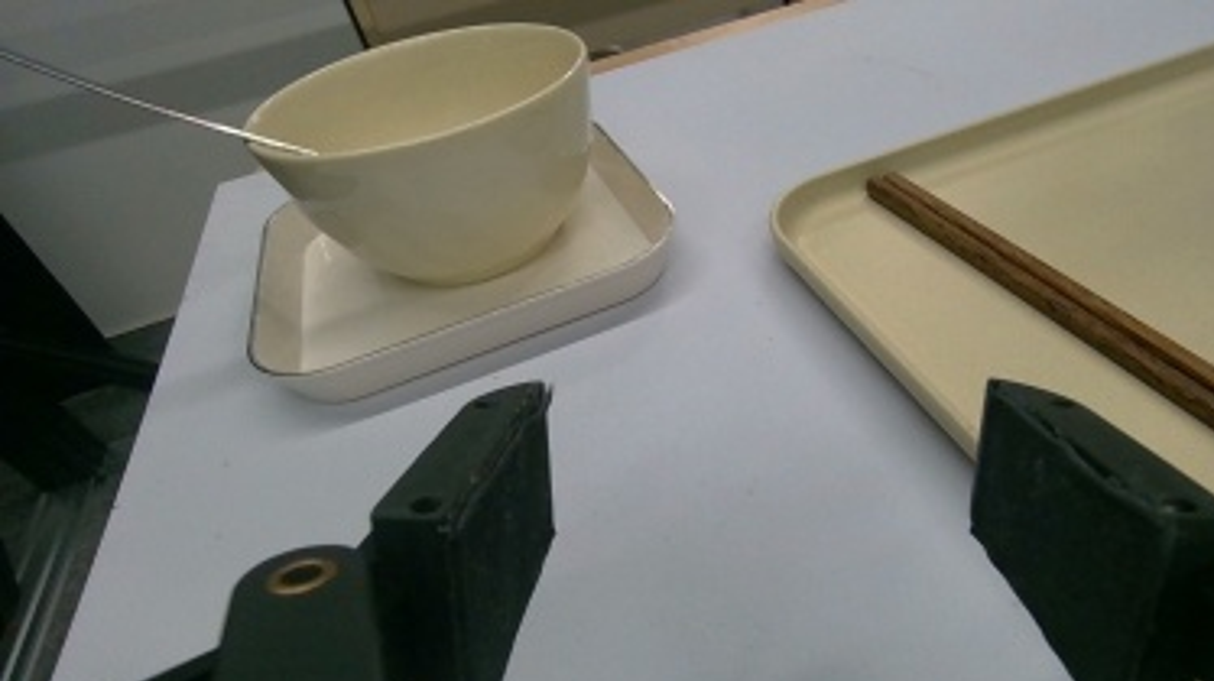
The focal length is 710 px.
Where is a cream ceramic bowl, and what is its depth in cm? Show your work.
Pixel: (485, 137)
Edges: (283, 185), (587, 135)
Apparent span = sqrt((587 - 283)^2 + (185 - 135)^2) = 308 px
Real span ≈ 10.0 cm
Depth = focal length * real span / apparent span = 710 * 10.0 / 308 = 23.1 cm
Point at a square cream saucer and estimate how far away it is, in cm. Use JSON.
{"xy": [355, 332], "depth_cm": 25.9}
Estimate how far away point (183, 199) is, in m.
1.266
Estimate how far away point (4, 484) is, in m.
1.188
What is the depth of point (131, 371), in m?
1.141
